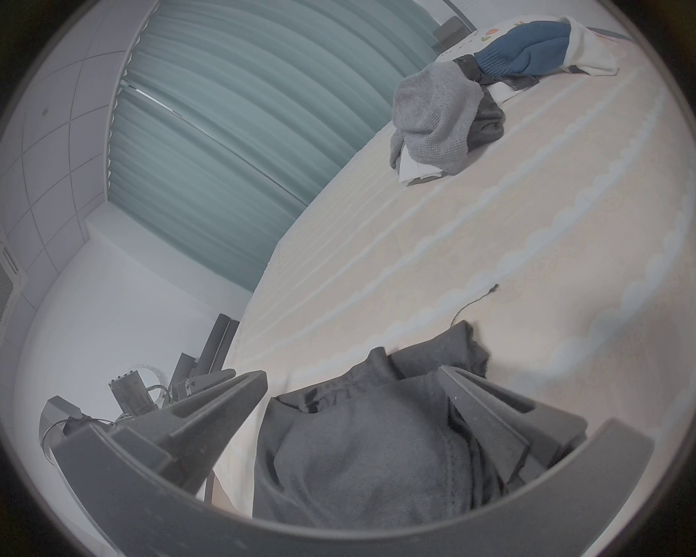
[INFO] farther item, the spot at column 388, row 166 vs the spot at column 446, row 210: The spot at column 388, row 166.
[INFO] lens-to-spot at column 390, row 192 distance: 33.4 centimetres.
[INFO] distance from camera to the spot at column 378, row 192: 38.0 centimetres.
